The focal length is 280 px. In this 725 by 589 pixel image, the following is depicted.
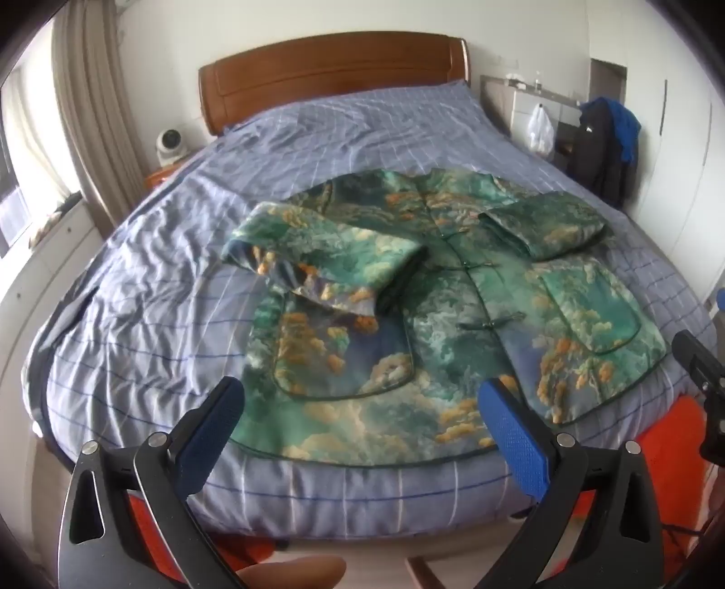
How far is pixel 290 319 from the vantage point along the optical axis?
1.006 ft

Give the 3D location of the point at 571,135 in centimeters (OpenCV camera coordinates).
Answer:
(150.9, -119.4, 131.5)

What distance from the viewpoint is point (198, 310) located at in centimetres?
36.8

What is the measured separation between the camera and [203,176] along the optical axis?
790 mm

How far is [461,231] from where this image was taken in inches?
16.36

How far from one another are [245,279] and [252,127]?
1.324 m

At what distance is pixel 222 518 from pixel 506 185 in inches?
29.28

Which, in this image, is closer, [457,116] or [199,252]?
[199,252]

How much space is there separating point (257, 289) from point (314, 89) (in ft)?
5.525

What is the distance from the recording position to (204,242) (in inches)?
19.84

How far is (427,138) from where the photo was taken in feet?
3.058

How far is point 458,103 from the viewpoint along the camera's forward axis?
1317mm

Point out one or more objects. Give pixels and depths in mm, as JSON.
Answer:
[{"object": "green jacket", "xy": [452, 290], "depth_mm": 312}, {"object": "bed", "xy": [150, 290], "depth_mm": 415}, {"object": "wooden headboard", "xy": [335, 68], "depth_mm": 1321}]

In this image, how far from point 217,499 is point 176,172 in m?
1.375

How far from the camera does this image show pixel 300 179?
27.06 inches

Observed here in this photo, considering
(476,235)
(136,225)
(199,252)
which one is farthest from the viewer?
(136,225)

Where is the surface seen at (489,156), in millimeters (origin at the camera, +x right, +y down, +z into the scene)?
(431, -491, 782)

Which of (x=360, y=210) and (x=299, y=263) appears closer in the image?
(x=299, y=263)
